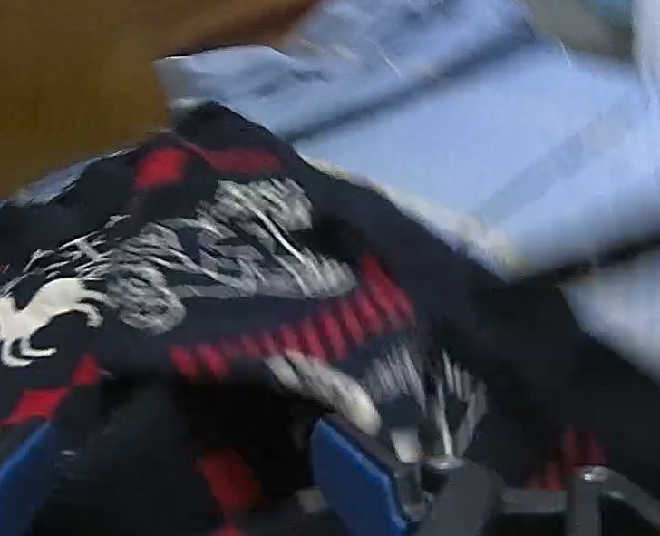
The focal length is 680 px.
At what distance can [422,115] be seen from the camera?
1.390ft

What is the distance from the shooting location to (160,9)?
495 mm

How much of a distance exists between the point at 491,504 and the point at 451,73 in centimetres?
43.2

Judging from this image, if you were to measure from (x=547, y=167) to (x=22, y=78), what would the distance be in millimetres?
354

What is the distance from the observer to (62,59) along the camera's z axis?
0.45 metres

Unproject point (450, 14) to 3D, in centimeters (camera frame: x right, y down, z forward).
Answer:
(10.8, -21.1, 53.9)

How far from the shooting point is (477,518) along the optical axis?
84 mm

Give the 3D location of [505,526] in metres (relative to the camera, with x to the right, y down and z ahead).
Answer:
(0.026, 0.036, 0.089)

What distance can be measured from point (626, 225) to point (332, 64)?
0.838 feet

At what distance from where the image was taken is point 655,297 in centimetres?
26.3

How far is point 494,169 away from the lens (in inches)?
14.19

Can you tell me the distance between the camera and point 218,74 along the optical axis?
485 millimetres

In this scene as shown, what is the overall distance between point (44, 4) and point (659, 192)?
16.35 inches

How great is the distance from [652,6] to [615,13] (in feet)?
0.21

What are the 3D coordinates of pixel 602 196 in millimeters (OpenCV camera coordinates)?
(143, -36, 330)

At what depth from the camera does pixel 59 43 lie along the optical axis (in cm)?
44.4

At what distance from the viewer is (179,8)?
0.51m
